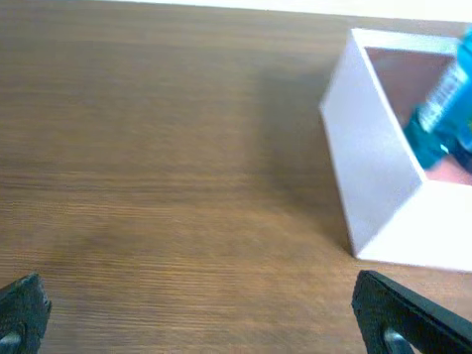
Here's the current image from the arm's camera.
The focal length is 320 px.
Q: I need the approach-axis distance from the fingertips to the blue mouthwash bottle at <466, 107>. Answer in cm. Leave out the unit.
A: 18.5
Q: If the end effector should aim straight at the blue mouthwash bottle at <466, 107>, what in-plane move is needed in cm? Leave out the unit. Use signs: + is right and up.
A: 21.1, 0.9
